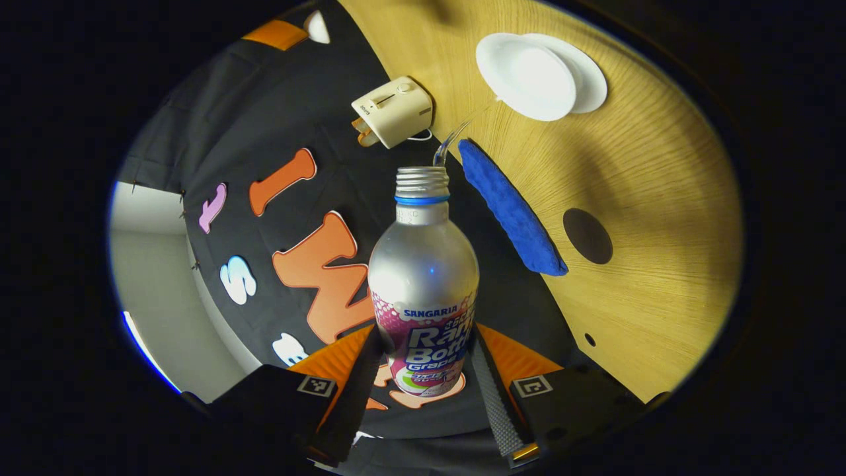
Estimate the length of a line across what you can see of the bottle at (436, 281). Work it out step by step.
True size ≈ 5.2 cm
Edges: (369, 281), (478, 281)
Apparent size = 478 - 369 = 109 px
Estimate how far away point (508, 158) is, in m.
0.309
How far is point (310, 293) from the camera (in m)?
0.569
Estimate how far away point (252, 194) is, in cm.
53.8
